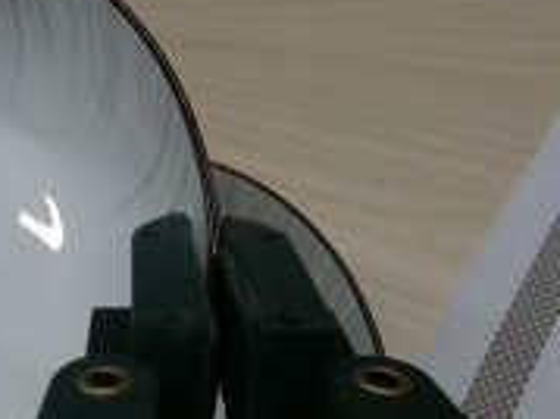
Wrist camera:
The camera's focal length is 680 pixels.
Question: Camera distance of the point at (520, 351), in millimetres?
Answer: Roughly 191 mm.

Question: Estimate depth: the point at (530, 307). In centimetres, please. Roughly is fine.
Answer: Roughly 20 cm.

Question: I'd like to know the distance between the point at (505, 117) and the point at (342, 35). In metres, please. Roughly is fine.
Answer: Roughly 0.08 m.

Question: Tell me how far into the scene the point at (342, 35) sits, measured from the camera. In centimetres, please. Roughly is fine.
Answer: Roughly 30 cm.

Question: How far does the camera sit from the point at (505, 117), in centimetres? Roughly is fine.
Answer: Roughly 25 cm.

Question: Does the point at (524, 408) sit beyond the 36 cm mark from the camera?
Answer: No.

